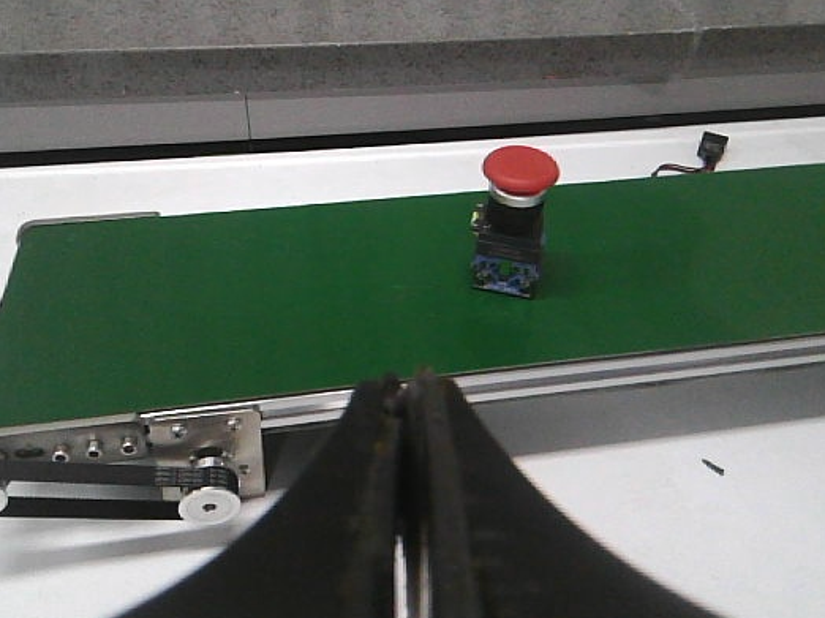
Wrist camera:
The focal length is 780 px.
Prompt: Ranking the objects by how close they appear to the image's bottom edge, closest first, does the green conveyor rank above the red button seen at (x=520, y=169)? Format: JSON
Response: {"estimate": "yes"}

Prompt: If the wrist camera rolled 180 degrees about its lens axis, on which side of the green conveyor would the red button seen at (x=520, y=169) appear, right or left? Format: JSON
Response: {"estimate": "left"}

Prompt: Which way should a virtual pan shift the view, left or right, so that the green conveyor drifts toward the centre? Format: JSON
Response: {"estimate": "left"}

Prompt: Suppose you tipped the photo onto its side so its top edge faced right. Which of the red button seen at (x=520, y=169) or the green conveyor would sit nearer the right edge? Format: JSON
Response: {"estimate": "the red button"}

